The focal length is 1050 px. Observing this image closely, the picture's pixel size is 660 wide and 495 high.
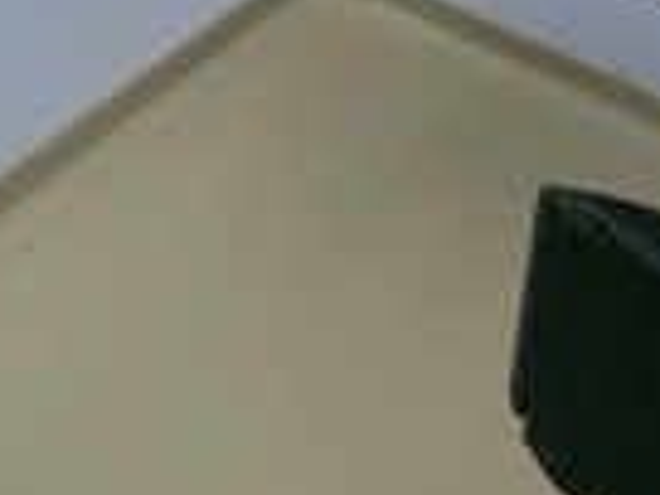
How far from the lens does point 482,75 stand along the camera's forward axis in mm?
455

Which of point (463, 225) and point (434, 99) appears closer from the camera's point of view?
point (463, 225)

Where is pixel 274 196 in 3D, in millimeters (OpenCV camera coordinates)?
(-19, -17, 349)

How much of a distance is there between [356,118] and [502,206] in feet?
0.20

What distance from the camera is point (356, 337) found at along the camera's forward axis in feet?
1.03

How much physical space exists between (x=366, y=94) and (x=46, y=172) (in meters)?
0.15

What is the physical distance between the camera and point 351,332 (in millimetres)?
313

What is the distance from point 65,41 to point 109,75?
0.080 ft

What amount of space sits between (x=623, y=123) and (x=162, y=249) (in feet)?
0.72

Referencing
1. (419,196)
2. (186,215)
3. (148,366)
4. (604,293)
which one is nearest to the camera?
(604,293)

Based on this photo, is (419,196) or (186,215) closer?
(186,215)

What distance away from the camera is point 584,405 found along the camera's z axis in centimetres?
9.9

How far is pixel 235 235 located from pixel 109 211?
0.04 m

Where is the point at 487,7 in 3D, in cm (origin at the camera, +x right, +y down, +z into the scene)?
(6.9, -11.0, 50.6)

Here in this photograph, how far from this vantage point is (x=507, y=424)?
30.8 cm

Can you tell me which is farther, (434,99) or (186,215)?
(434,99)

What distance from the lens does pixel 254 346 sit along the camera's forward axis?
0.971 ft

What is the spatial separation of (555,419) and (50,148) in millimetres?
241

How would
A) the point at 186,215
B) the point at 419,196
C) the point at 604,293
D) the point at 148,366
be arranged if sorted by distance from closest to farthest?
1. the point at 604,293
2. the point at 148,366
3. the point at 186,215
4. the point at 419,196

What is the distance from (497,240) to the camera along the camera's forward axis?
1.217 feet

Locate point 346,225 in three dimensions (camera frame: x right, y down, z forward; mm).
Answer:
(4, -7, 350)

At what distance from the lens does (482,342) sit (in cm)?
33.1

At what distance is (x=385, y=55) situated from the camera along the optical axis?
1.455 feet
